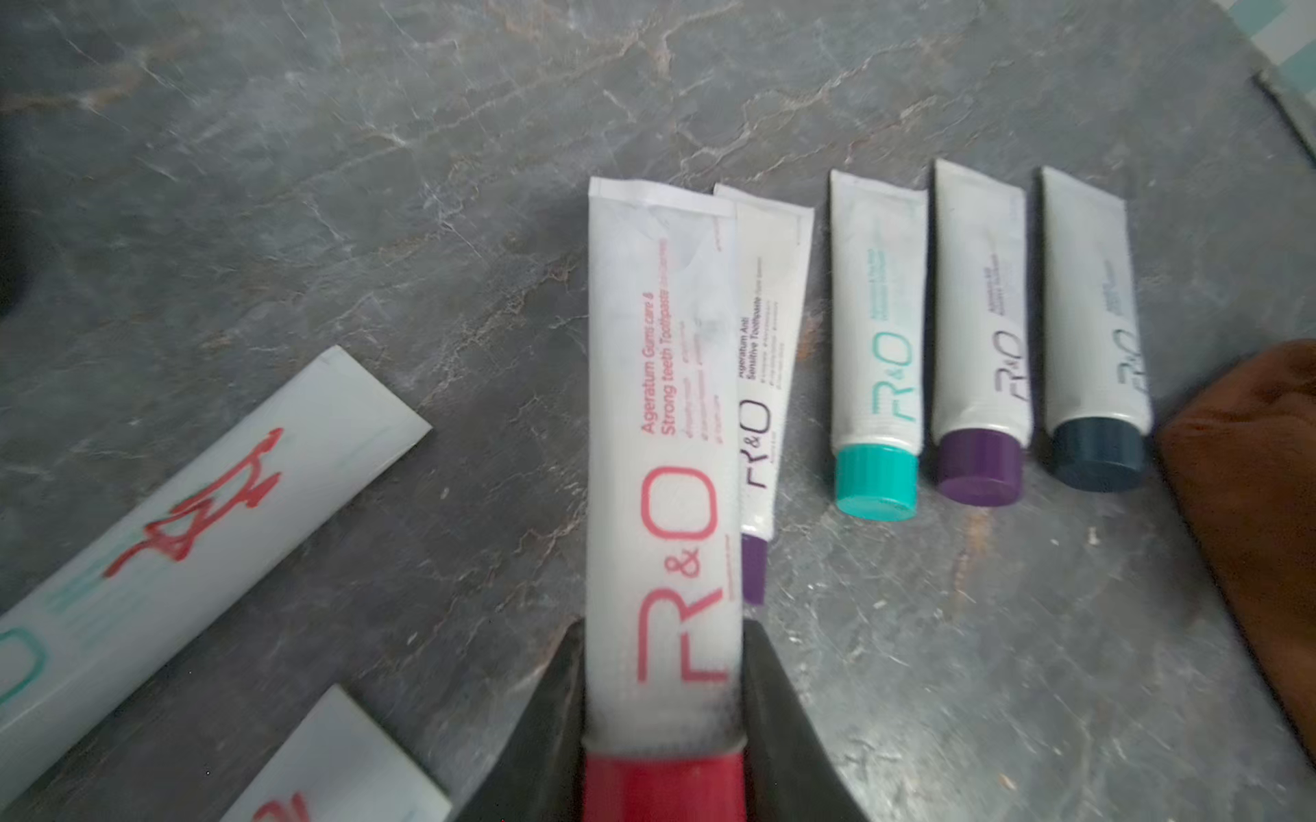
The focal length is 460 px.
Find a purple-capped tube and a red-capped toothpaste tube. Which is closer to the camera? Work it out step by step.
Purple-capped tube: at (773, 322), depth ≈ 18.0 cm
Red-capped toothpaste tube: at (663, 442), depth ≈ 9.0 cm
Comparison: 9.0 < 18.0
Answer: red-capped toothpaste tube
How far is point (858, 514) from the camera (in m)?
0.17
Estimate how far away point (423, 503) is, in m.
0.16
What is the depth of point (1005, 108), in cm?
26.6
